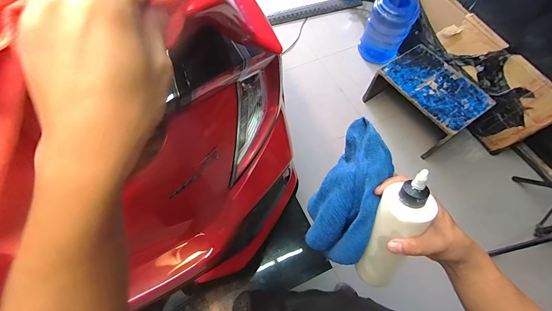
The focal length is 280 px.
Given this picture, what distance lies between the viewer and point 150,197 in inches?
31.09

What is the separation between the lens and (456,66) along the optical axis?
161.2cm

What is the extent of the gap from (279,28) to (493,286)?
2087 mm

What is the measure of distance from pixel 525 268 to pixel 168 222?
1639 mm

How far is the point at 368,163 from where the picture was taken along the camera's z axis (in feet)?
1.25

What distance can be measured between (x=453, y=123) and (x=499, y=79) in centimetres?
36.9

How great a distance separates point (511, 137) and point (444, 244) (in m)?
1.54

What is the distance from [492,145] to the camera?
1585 millimetres

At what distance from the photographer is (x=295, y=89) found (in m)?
1.94

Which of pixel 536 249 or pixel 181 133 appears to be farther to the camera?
pixel 536 249

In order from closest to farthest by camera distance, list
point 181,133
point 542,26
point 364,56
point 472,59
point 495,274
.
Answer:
point 495,274
point 181,133
point 542,26
point 472,59
point 364,56

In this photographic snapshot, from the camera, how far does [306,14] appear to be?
2126 mm

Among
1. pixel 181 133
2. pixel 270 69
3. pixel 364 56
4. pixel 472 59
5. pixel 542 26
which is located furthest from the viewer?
pixel 364 56

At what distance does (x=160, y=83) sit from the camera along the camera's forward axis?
0.594 feet

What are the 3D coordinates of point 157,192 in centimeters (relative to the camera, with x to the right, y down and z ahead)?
(-35.2, 11.0, 80.2)

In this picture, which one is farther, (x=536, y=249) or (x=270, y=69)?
(x=536, y=249)

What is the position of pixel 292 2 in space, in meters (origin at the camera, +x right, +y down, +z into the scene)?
(0.129, -1.280, 2.330)

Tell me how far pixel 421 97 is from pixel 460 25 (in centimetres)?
51.7

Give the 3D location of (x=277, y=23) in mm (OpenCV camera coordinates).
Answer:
(3, -987, 2077)

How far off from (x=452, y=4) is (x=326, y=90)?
2.669 feet

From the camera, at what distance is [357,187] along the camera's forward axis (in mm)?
395

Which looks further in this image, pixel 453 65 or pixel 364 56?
pixel 364 56

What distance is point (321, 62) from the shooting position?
1818 mm
